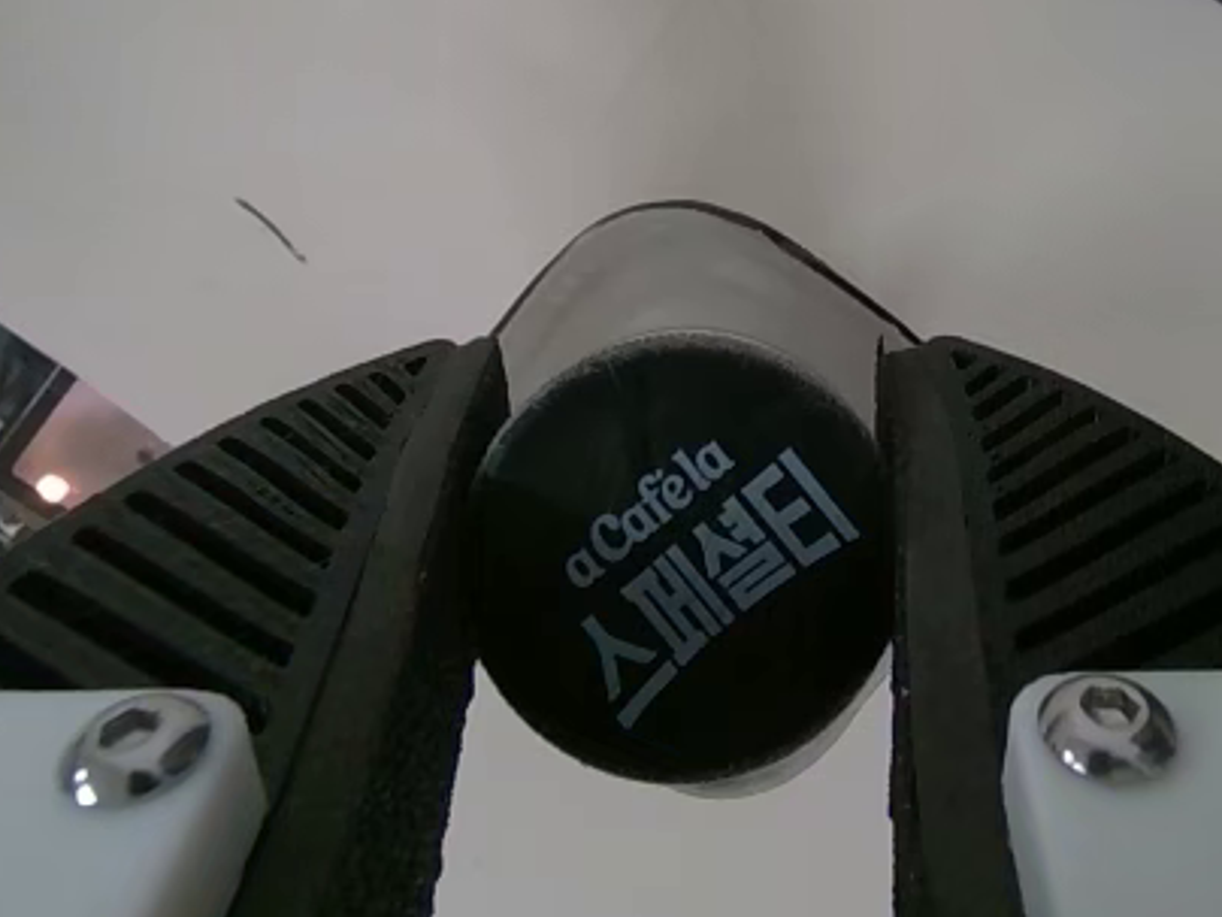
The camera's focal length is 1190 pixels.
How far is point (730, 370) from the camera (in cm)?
9.8
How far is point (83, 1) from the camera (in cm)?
29.2
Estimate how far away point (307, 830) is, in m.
0.064
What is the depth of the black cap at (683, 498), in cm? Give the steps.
Physical span ≈ 3.9 cm
Edge pixels: (683, 337), (683, 782)
Span in the image = 782 - 337 = 445 px
Distance = focal length * physical span / span in the image = 1190 * 3.9 / 445 = 10.4 cm
